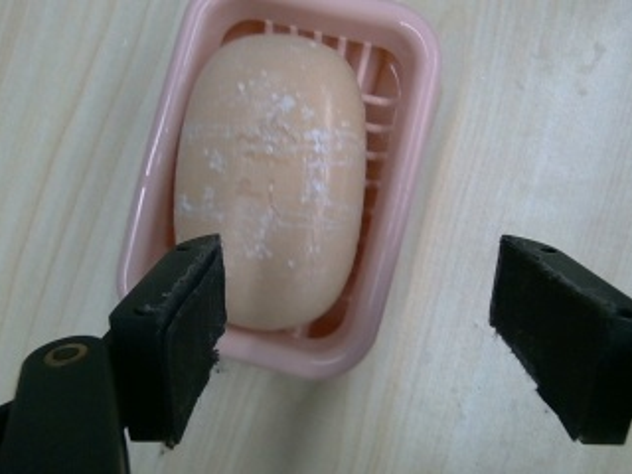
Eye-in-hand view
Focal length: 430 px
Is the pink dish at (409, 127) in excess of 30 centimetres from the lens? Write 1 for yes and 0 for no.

0

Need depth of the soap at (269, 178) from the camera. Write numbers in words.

twelve centimetres

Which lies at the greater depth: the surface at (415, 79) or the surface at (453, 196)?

the surface at (453, 196)

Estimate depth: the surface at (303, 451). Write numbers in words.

sixteen centimetres

